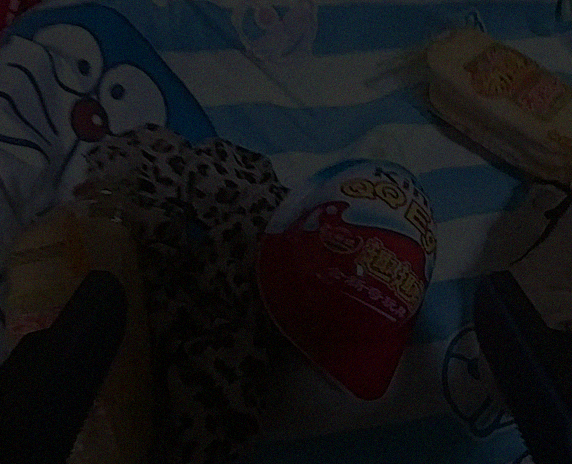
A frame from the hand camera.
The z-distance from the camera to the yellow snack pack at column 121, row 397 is 12.8 centimeters.
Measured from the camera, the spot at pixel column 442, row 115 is 20.5 centimeters away.
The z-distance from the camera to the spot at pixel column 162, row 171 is 17.7 centimeters.
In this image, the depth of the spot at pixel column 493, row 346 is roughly 10.3 centimeters.
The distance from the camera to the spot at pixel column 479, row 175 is 20.0 centimeters.
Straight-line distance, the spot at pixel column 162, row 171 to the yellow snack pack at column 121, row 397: 8.0 centimeters.
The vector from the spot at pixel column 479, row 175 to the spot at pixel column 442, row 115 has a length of 2.9 centimeters.
